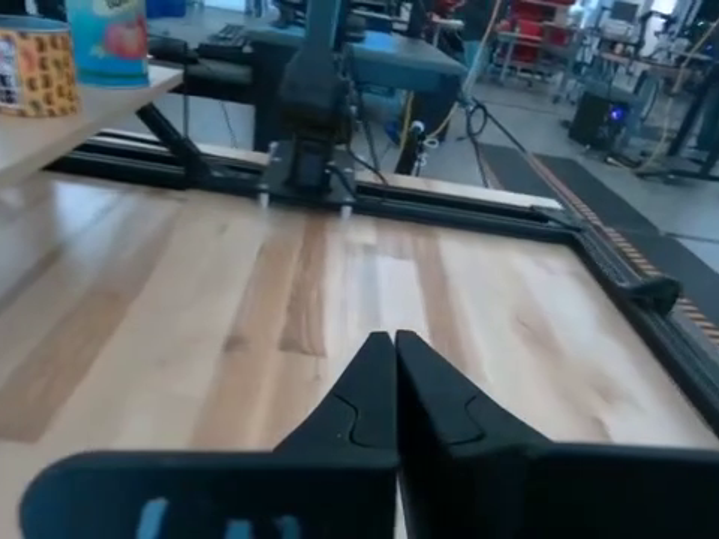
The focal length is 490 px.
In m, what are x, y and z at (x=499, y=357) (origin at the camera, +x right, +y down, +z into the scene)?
(0.126, 0.079, 0.443)

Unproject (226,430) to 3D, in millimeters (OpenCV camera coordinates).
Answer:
(-90, 109, 322)

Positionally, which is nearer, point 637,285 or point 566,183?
point 637,285

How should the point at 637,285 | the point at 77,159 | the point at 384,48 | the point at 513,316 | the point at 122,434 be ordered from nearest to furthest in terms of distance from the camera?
the point at 122,434
the point at 513,316
the point at 637,285
the point at 77,159
the point at 384,48

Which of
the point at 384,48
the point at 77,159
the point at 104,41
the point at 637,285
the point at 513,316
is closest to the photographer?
the point at 104,41

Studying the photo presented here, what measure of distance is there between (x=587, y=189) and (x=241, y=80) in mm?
3212

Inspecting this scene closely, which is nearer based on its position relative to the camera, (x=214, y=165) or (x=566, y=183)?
(x=214, y=165)

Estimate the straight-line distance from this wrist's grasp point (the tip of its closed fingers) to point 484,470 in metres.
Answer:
0.057

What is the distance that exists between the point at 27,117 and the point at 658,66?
16.201 feet

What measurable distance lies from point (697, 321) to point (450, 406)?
265.8 centimetres

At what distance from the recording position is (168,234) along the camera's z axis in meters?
0.525

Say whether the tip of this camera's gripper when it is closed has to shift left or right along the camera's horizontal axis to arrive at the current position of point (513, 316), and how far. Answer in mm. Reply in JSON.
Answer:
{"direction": "right", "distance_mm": 150}

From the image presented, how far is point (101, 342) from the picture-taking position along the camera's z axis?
0.369 m

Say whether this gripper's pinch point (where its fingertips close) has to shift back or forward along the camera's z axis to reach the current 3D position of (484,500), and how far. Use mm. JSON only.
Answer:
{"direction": "back", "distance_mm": 57}

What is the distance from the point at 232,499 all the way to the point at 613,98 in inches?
200.01

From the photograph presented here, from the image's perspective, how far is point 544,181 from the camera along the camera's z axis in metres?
3.539

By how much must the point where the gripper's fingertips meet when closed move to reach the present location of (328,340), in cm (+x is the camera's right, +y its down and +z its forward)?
(-3.4, 4.2, 31.0)

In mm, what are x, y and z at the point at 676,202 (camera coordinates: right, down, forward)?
(2320, -490, 3627)

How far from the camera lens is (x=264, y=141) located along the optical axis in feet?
3.474

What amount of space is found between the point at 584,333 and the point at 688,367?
0.296 ft

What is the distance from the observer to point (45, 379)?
12.96 inches

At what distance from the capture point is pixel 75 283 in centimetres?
42.4

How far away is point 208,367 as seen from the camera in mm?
367

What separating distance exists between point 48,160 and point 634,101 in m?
4.955

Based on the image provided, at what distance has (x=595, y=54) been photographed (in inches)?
180.10

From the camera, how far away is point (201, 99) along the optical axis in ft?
3.287

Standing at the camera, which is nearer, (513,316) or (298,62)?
(513,316)
